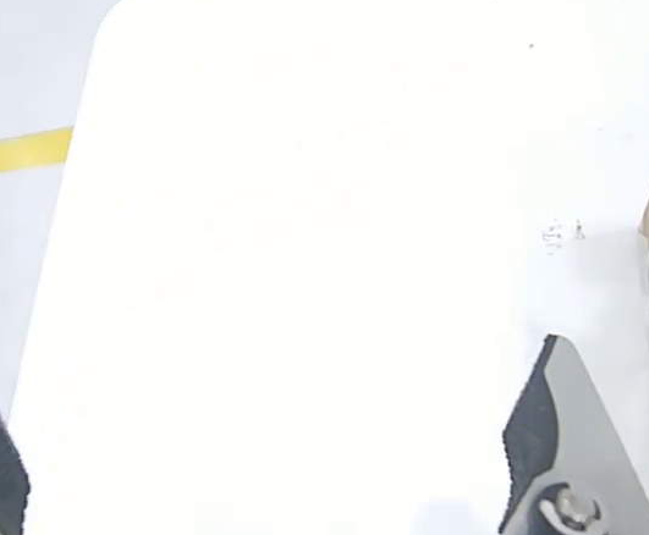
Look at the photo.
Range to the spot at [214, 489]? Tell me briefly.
Roughly 14.9 inches from the viewpoint.

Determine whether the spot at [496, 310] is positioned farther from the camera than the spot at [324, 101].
No

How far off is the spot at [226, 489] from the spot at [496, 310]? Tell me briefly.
About 8.2 inches, straight-line.

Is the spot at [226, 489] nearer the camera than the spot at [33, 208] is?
Yes

